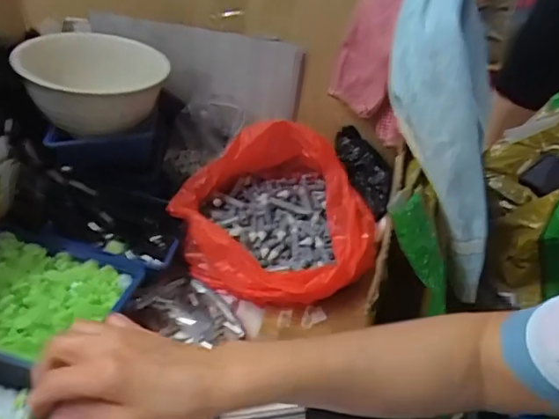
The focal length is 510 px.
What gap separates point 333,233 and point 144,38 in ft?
1.136

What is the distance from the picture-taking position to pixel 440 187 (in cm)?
53.2

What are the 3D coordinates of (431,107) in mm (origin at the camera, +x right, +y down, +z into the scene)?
(149, -99, 499)

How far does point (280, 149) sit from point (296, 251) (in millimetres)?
132

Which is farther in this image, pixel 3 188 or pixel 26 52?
pixel 26 52

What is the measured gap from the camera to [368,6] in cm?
58.3

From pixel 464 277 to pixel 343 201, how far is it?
0.165 metres

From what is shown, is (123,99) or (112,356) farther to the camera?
(123,99)

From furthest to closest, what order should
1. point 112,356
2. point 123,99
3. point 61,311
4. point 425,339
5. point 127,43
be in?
point 127,43
point 123,99
point 61,311
point 425,339
point 112,356

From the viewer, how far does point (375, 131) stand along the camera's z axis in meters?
0.626

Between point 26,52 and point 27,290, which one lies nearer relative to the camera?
point 27,290

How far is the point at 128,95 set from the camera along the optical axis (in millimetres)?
560

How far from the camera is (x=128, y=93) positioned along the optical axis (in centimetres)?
55.9

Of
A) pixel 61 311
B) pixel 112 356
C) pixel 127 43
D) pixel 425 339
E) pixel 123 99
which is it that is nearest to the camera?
pixel 112 356

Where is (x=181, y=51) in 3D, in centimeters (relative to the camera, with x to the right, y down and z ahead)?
(-12.9, -20.9, 68.1)

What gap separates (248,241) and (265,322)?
11.7cm

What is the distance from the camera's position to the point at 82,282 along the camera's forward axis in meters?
0.501

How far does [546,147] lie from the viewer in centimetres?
75.3

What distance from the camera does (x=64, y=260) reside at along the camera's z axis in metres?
0.523

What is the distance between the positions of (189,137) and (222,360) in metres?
0.429

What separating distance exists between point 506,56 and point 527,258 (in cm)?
125.0

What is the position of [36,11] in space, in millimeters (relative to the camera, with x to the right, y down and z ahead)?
(-366, -299, 779)

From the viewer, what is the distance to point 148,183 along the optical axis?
0.655 m
